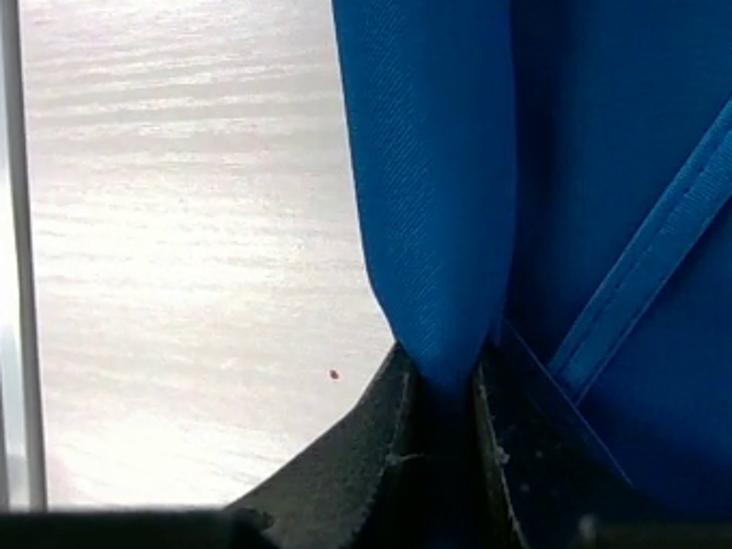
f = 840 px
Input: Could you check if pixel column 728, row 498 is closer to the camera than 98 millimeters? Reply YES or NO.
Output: NO.
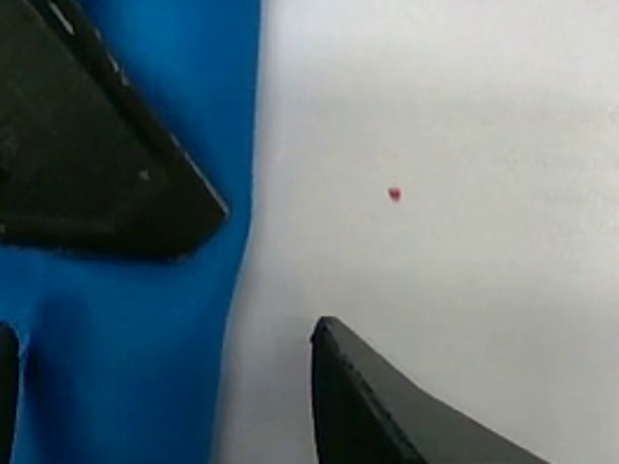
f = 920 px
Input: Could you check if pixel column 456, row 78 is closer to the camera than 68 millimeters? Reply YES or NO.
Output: NO.
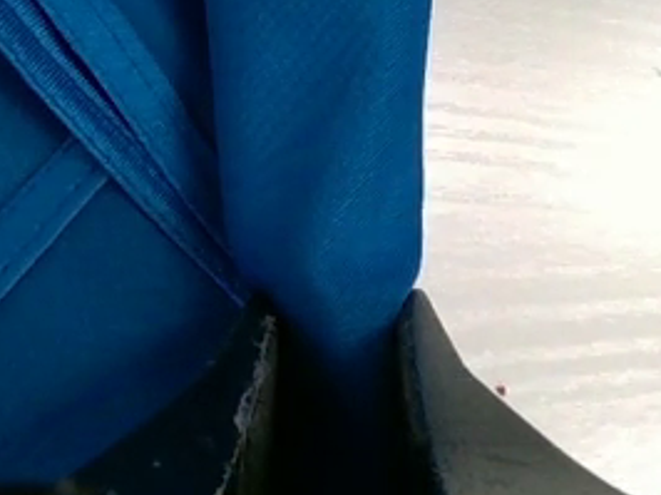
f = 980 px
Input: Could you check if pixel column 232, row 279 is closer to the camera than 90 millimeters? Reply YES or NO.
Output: NO.
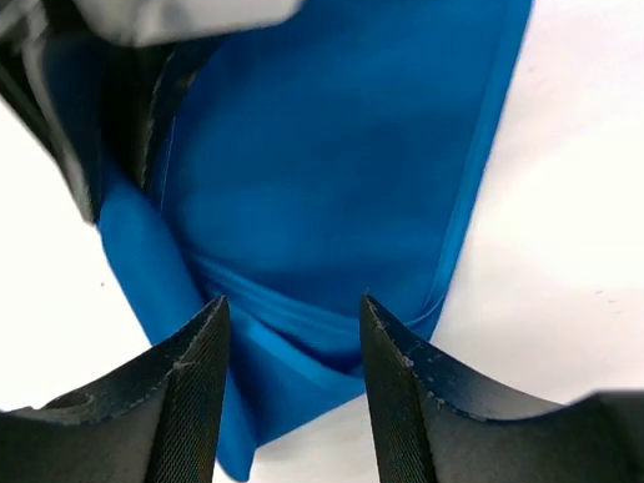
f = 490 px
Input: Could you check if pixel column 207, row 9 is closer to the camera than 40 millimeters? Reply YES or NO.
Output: NO.
